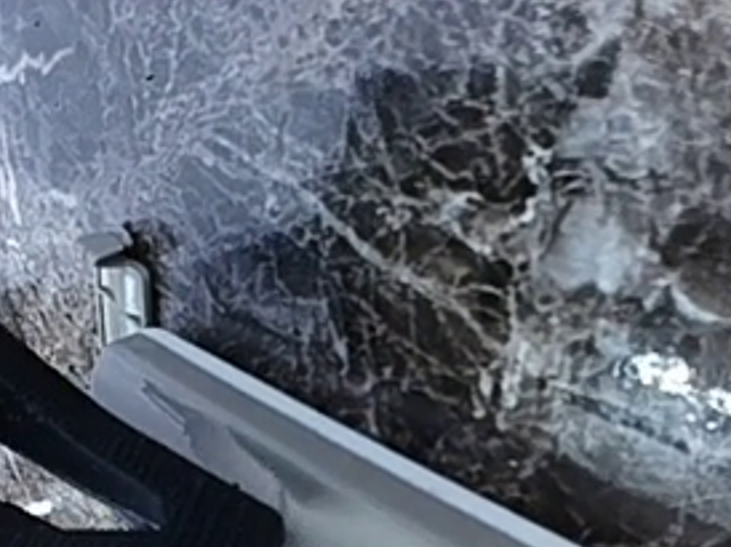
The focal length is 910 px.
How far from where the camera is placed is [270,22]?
130 mm

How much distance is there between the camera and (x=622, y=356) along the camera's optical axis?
0.095 meters

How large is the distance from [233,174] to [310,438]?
0.153ft

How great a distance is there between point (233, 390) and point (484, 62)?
6.8 cm

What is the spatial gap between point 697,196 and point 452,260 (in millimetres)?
36

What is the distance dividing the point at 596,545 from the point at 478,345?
2.9cm

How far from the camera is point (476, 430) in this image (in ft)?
0.382

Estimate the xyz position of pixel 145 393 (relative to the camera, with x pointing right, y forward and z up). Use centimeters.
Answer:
(-3.7, 15.1, -2.0)

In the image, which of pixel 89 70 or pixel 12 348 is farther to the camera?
pixel 89 70

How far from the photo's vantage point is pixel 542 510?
0.361ft

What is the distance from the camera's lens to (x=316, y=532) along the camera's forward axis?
0.117m

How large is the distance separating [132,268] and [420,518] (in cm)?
9.7

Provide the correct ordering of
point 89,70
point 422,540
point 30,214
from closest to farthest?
point 422,540 < point 89,70 < point 30,214

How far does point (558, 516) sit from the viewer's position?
0.108 metres

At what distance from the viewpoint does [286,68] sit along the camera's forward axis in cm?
13.0

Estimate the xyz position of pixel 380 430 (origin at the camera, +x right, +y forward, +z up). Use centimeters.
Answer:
(0.2, 13.2, -2.3)

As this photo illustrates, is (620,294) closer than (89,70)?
Yes

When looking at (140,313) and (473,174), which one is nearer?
(473,174)

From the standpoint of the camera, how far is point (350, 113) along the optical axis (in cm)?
12.1

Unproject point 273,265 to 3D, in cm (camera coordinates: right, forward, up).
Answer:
(-1.5, 14.5, 0.1)

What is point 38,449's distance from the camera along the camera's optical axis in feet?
0.429

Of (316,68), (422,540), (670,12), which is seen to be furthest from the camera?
(316,68)

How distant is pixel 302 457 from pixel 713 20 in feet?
0.252
